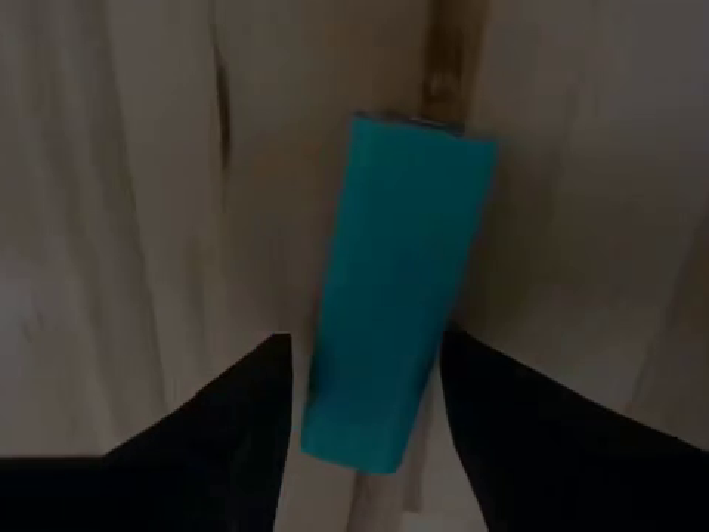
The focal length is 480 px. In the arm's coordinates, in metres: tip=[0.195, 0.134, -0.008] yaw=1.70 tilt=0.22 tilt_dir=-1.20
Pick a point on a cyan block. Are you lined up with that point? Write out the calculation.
Cyan block: at (399, 281)
Spot straight below the gripper: (372, 353)
Gap right in the image ≈ 0.006 m
Gap up in the image ≈ 0.026 m
Image right, in the arm's axes = (cos(yaw), sin(yaw)) = (cos(1.70), sin(1.70)) = (-0.129, 0.992)
Image up, in the arm's axes = (-sin(yaw), cos(yaw)) = (-0.992, -0.129)
Move = gap right × image right + gap up × image up = 0.006 × (-0.129, 0.992) + 0.026 × (-0.992, -0.129) = (-0.027, 0.003) m
Goal = tip + move = (0.195, 0.134) + (-0.027, 0.003) = (0.168, 0.137) m
Distance to move = √((-0.027)² + 0.003²) = 0.027 m
Lined up (within 0.02 m)? 0.027 ≥ 0.02, so no
